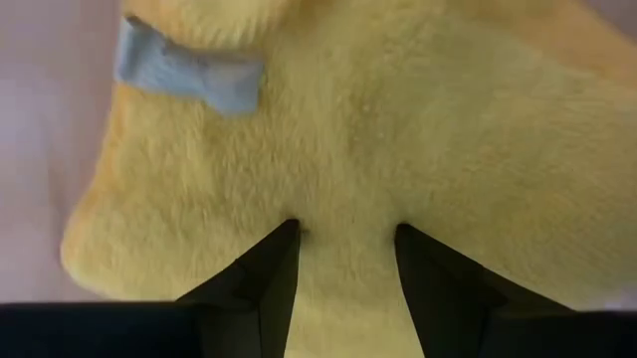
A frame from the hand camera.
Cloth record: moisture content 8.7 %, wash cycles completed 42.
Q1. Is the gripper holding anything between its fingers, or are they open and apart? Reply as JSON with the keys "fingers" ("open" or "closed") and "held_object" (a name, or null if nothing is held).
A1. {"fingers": "open", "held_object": null}

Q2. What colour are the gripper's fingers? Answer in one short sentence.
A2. The gripper's fingers are black.

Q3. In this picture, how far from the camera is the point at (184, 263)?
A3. 117 mm.

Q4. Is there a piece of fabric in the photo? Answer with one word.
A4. Yes

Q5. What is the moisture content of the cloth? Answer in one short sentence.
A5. The cloth's moisture content is 8.7 %.

